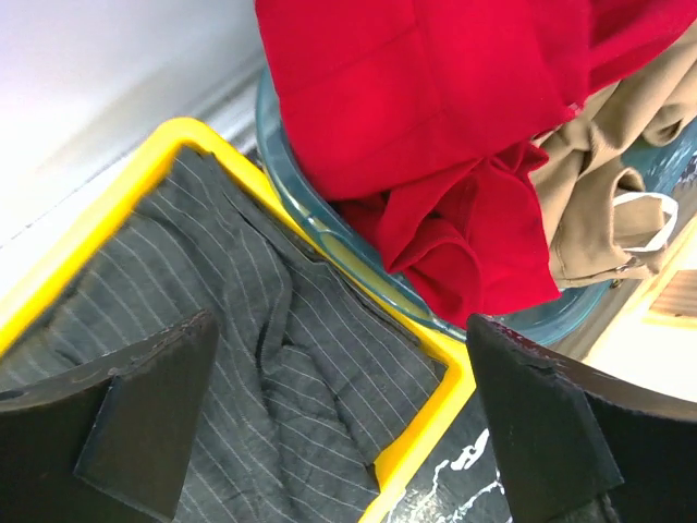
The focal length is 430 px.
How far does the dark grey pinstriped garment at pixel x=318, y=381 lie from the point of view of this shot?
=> 268 mm
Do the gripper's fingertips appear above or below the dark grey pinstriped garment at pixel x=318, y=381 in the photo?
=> Above
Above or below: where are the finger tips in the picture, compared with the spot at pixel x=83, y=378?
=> Above
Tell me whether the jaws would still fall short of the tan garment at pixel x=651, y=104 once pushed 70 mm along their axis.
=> Yes
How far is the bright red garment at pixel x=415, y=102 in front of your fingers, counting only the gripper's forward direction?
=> 93 mm
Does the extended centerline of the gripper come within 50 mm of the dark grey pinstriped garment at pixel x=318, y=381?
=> No
